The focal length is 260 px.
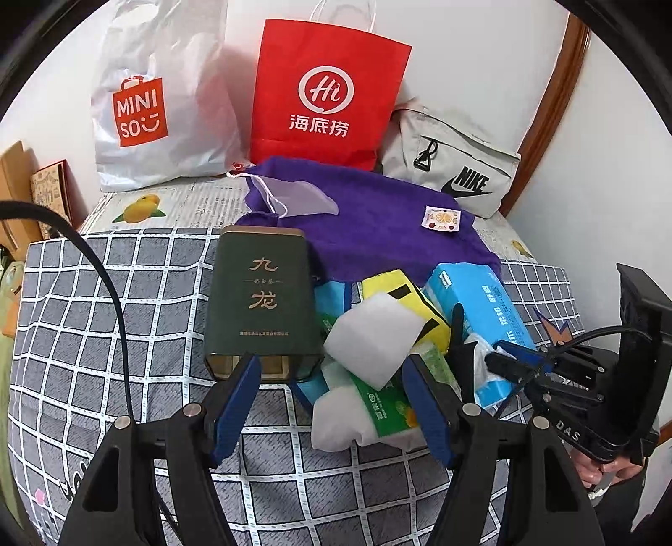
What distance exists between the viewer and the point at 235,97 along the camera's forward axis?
0.324 meters

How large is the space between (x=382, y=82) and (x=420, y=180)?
0.629 feet

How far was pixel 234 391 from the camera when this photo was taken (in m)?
0.082

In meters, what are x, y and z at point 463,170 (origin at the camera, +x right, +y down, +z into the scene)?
(0.251, -0.232, 0.406)

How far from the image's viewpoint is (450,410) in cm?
7.3

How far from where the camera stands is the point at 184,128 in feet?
0.830

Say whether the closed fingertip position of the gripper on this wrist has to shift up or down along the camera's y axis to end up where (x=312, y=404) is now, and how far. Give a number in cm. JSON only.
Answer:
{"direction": "down", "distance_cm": 5.4}

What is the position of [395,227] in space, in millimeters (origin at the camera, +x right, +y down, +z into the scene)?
(92, -93, 356)

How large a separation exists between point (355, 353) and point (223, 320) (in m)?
0.086

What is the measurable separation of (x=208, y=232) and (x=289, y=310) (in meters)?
0.157

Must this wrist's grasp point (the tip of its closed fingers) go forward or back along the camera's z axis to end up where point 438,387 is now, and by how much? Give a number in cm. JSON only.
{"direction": "back", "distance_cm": 4.5}

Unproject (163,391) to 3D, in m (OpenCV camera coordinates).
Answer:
(-0.131, 0.078, 0.159)

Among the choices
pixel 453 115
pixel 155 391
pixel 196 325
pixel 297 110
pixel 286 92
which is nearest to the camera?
pixel 155 391

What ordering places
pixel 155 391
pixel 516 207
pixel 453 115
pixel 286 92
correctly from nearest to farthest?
pixel 155 391, pixel 286 92, pixel 453 115, pixel 516 207

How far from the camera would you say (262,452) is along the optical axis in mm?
155

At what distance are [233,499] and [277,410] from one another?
3.15 inches

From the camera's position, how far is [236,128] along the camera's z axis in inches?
13.45

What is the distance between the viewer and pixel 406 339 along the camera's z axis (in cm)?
15.1

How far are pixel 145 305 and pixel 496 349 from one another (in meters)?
0.324

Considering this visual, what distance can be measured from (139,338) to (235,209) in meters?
0.207

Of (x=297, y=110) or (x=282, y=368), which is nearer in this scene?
(x=282, y=368)

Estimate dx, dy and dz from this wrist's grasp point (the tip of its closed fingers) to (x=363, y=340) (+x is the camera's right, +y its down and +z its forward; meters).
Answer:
(0.020, -0.005, 0.025)

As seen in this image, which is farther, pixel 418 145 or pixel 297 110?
pixel 418 145

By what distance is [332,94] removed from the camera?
31.5 centimetres

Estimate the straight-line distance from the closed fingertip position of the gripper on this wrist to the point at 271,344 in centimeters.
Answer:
4.2

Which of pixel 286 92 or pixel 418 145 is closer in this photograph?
pixel 286 92

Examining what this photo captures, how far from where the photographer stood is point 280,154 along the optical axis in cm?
39.8
